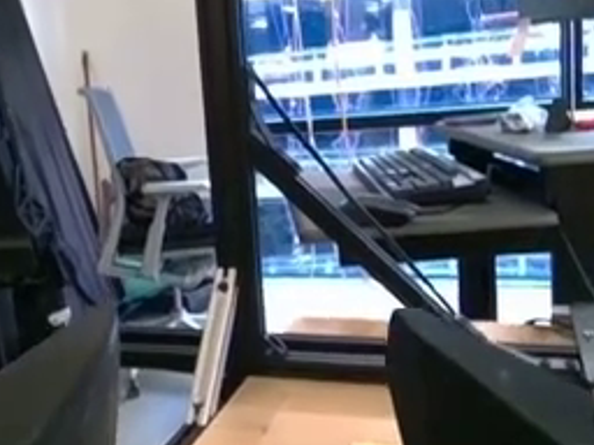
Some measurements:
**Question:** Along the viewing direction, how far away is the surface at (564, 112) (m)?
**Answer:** 1.34 m.

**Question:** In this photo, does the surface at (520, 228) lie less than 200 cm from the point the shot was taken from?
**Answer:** Yes.

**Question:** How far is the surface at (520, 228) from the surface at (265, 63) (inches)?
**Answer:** 112 in.

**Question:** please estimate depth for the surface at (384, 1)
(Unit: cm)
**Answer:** 352 cm.

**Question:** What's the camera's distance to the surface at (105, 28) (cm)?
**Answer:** 363 cm.

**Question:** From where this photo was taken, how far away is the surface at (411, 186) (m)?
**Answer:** 1.19 m.

